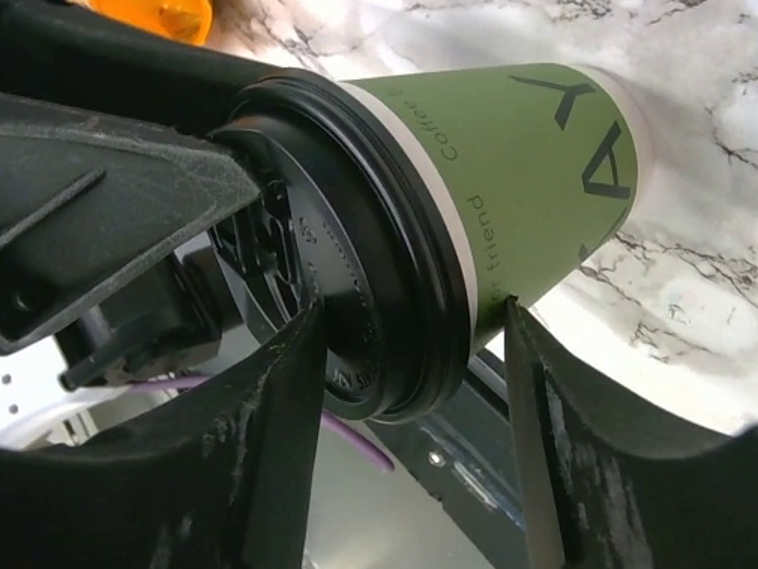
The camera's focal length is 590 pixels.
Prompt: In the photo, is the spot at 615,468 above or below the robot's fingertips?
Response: below

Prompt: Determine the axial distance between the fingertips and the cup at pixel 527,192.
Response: 0.7 inches

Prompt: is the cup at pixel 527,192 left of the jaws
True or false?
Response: false

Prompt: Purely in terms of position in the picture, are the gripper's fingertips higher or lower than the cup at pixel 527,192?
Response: lower

